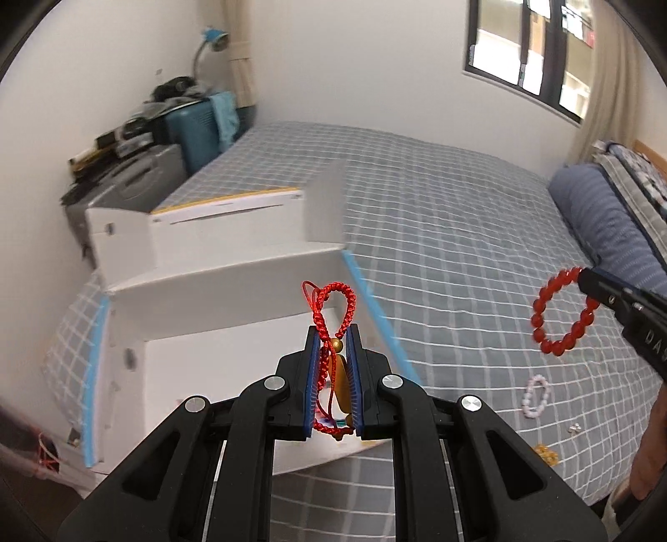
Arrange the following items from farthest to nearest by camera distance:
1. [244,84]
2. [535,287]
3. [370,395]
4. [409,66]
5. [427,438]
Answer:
1. [244,84]
2. [409,66]
3. [535,287]
4. [370,395]
5. [427,438]

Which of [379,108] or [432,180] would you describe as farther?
[379,108]

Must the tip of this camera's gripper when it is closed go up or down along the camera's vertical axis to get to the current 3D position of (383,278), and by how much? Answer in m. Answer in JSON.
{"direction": "up", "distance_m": 0.026}

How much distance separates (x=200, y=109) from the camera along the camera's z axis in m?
0.74

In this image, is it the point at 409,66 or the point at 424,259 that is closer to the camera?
the point at 424,259

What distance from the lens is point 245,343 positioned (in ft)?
1.14

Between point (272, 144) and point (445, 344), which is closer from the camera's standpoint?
point (445, 344)

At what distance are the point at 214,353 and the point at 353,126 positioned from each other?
3.553 ft

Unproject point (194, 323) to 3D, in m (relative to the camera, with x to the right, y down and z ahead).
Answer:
(-0.200, 0.072, 0.332)

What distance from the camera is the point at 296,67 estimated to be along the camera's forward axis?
882 mm

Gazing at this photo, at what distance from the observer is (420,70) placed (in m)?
0.79

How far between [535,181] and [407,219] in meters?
0.86

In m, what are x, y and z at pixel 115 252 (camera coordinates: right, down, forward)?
(-0.319, -0.033, 0.278)

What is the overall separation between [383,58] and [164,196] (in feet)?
3.41

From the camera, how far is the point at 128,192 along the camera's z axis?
559 mm

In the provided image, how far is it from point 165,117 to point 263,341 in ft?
2.99

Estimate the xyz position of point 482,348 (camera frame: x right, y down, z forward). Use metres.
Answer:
(0.245, 0.121, 0.352)

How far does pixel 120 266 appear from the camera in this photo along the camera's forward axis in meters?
0.29

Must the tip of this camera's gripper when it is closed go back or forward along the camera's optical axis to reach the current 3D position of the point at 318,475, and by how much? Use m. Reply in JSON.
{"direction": "forward", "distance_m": 0.096}

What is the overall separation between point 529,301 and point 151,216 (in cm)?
82.5

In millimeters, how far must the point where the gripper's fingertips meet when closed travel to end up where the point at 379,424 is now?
71

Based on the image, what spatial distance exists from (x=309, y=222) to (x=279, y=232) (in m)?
0.07

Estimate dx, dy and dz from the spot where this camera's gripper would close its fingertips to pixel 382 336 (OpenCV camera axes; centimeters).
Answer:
(5.2, 2.9, 12.2)

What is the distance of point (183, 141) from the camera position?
0.74m

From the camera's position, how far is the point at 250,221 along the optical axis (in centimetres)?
49.9

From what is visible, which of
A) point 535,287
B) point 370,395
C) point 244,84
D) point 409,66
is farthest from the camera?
point 244,84

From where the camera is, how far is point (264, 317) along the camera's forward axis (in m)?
0.37
